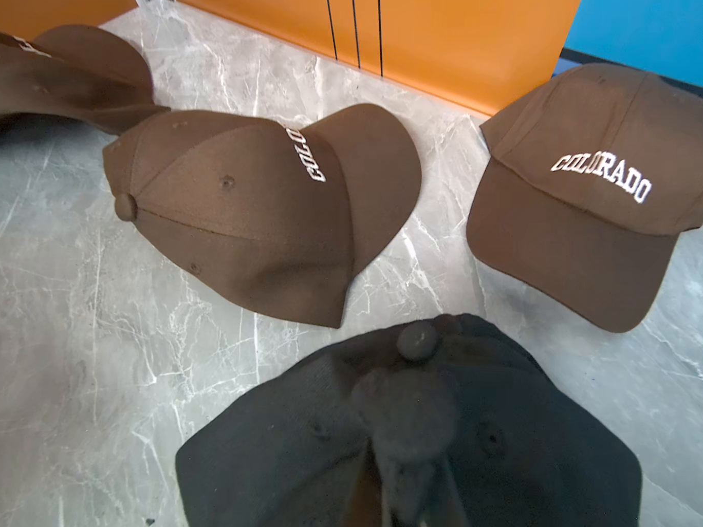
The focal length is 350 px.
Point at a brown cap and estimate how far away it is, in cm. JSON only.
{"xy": [614, 152], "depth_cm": 25.6}
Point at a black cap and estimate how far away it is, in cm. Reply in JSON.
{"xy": [409, 479], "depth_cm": 6.8}
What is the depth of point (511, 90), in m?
0.384
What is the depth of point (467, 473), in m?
0.095
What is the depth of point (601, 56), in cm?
31.9
